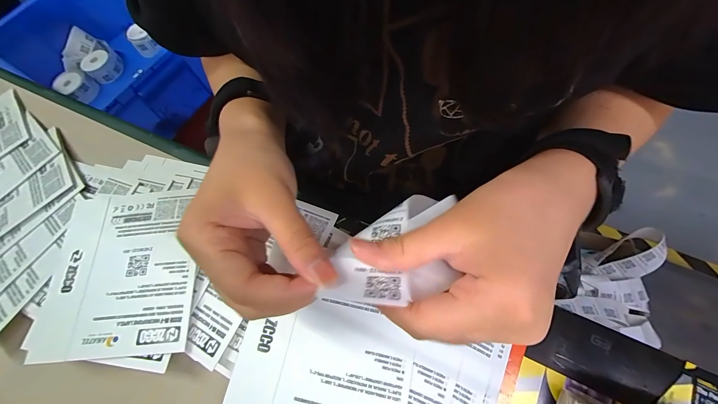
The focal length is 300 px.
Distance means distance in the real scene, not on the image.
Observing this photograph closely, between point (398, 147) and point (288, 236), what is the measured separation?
95mm

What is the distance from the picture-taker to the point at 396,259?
0.137 m

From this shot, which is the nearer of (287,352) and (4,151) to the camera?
(287,352)

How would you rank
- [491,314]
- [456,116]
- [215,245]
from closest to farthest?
[491,314] < [215,245] < [456,116]

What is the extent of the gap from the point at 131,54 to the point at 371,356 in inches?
39.53

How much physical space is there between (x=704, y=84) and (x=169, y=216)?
38.6 centimetres

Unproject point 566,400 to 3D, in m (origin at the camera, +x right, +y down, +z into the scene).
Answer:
(0.127, 0.122, 0.185)

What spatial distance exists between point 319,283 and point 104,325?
18.0cm

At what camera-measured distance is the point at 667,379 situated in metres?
0.193

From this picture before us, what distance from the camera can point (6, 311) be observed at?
231mm

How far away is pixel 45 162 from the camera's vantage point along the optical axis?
0.291m

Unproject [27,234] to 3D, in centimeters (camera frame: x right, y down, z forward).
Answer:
(-28.5, 2.8, 26.0)

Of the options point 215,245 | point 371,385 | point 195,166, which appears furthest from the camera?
point 195,166

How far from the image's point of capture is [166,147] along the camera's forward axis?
1.000ft

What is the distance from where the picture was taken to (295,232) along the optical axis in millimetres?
140

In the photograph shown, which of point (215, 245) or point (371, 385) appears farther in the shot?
point (371, 385)

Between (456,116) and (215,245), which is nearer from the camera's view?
(215,245)

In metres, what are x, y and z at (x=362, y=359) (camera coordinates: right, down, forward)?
(0.002, 0.101, 0.193)

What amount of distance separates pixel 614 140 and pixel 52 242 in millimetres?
408

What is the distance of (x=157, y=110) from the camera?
61.0 cm

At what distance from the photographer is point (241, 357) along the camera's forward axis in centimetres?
19.6

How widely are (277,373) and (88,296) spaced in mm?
152

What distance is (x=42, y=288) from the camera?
230 mm
